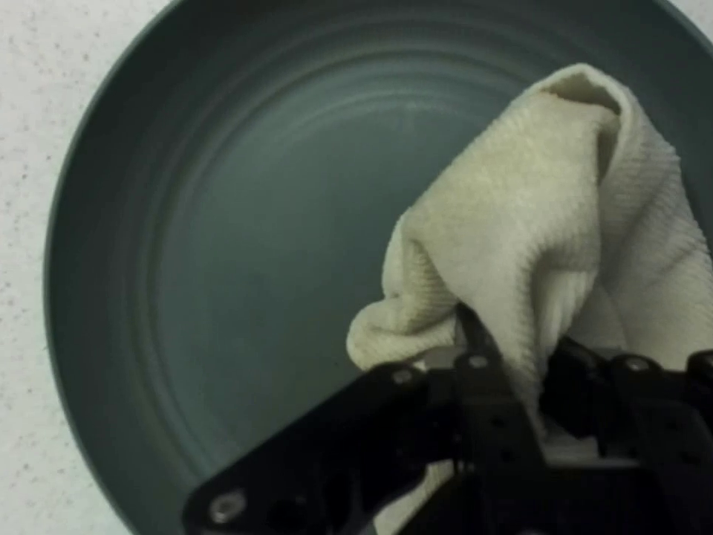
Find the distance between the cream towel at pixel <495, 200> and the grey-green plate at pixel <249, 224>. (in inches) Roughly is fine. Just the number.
4
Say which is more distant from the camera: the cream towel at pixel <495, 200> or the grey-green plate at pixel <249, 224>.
grey-green plate
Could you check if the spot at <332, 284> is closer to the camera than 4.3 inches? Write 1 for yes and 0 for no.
0
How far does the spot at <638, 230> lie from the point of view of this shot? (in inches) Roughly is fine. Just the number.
7
